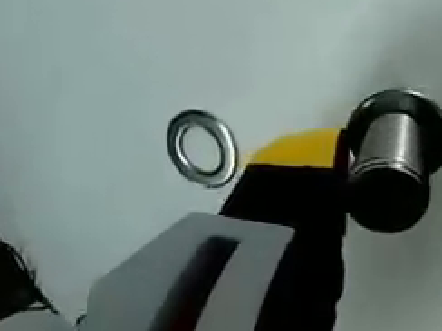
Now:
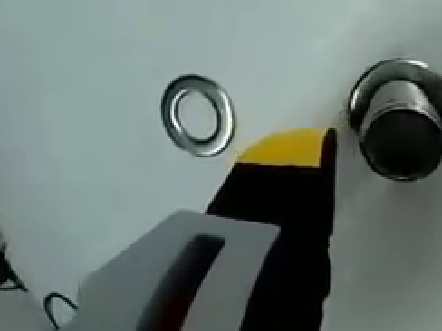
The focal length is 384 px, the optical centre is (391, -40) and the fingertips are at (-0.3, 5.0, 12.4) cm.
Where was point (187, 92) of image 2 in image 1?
[190, 126]
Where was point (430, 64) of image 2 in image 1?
[424, 80]
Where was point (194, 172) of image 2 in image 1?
[203, 198]
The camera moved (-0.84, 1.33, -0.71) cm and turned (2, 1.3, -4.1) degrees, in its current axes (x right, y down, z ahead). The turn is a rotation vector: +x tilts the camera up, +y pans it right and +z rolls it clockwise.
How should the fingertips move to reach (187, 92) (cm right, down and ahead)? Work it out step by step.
In image 1: (190, 126)
Lens distortion: too large to triangulate
Estimated depth ≈ 14.3 cm
Right of the camera ≈ -8.9 cm
Down from the camera ≈ 5.7 cm
From the fingertips = (right, down, depth) - fingertips = (-8.9, 5.7, 14.3) - (-0.3, 5.0, 12.4) = (-8.6, 0.7, 1.9) cm
Is that point where the fingertips would close? no
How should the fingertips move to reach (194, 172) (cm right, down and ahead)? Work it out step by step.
In image 1: (203, 198)
Lens distortion: too large to triangulate
Estimated depth ≈ 13.4 cm
Right of the camera ≈ -8.7 cm
Down from the camera ≈ 9.4 cm
From the fingertips = (right, down, depth) - fingertips = (-8.7, 9.4, 13.4) - (-0.3, 5.0, 12.4) = (-8.4, 4.4, 1.0) cm
Is that point where the fingertips would close? no
